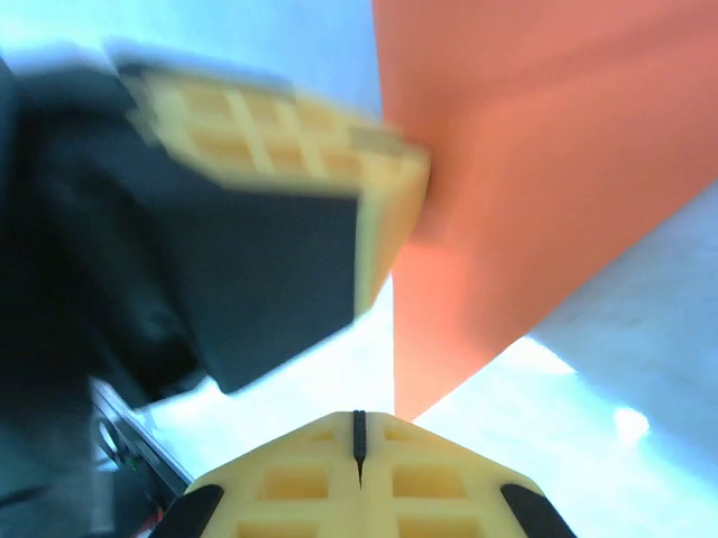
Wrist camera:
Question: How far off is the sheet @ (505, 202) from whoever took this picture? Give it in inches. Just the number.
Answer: 3.9

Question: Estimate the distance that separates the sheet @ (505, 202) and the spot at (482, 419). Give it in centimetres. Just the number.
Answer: 5.9

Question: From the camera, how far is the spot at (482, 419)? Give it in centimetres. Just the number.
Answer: 11.9

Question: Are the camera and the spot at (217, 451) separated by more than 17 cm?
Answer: Yes.

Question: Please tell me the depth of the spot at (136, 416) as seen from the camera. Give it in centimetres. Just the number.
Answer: 40.9

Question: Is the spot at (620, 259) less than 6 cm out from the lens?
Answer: No.

